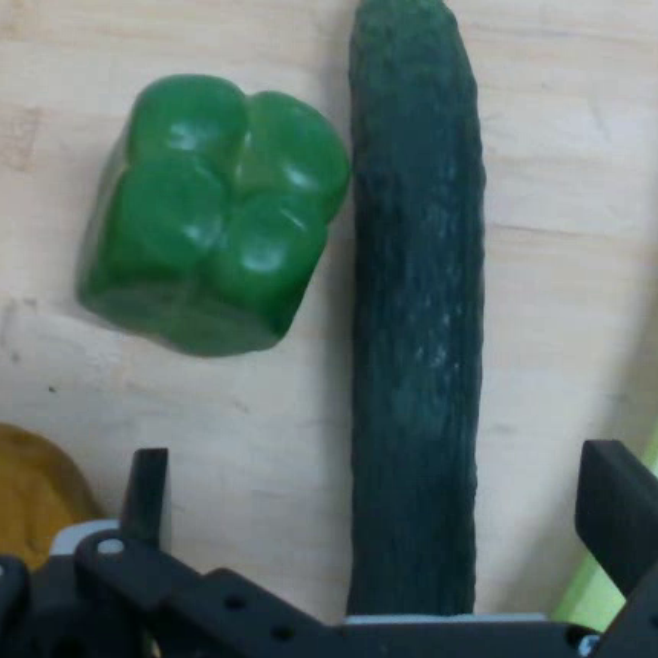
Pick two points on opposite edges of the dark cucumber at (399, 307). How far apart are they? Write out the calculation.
Actual size ≈ 3.6 cm
Endpoints: (353, 307), (482, 307)
Size in pixels = 482 - 353 = 129 px
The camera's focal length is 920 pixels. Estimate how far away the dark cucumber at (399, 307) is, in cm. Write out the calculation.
Depth = focal length * actual size / size in pixels = 920 * 3.6 / 129 = 25.7 cm
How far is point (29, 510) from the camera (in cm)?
23.6
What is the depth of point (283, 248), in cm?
23.0
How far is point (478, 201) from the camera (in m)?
0.272
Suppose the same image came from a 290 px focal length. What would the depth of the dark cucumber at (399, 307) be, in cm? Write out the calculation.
Depth = focal length * actual size / size in pixels = 290 * 3.6 / 129 = 8.1 cm
